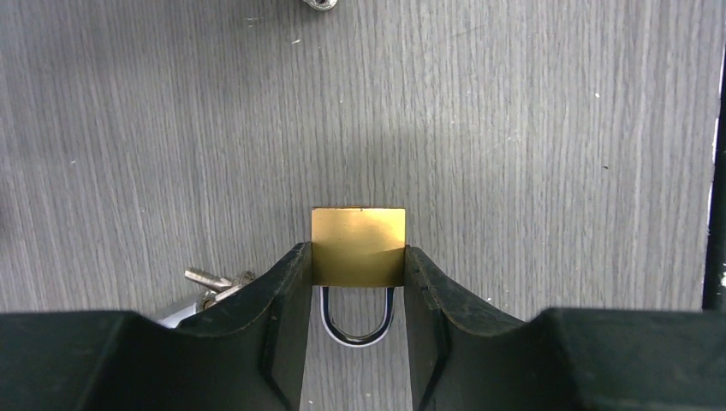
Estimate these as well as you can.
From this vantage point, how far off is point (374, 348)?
Close to 180 millimeters.
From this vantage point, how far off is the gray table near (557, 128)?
Close to 157 millimeters.
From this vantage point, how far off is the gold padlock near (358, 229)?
Close to 142 millimeters.
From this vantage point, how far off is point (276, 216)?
Close to 176 millimeters.
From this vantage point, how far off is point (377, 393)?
Close to 183 millimeters.
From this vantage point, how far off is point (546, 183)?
Close to 161 millimeters.
